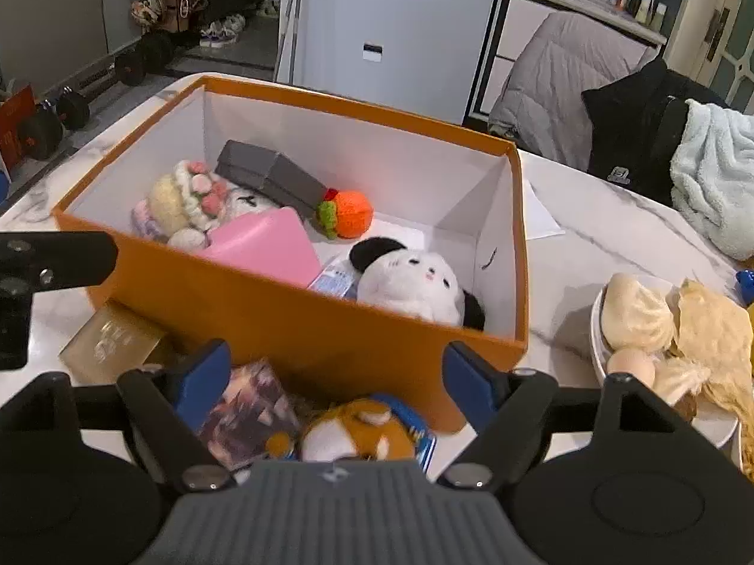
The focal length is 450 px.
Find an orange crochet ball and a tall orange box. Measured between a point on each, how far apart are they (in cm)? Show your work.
Orange crochet ball: at (353, 212), depth ≈ 39.0 cm
Tall orange box: at (443, 187), depth ≈ 40.2 cm
Offset across the image ≈ 8.6 cm
Depth offset = 40.2 - 39.0 = 1.2 cm
Distance = √(offset across the image² + depth offset²) = √(8.6² + 1.2²) = 8.7 cm
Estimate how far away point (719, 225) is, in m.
0.465
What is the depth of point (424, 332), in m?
0.213
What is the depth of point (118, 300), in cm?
28.3
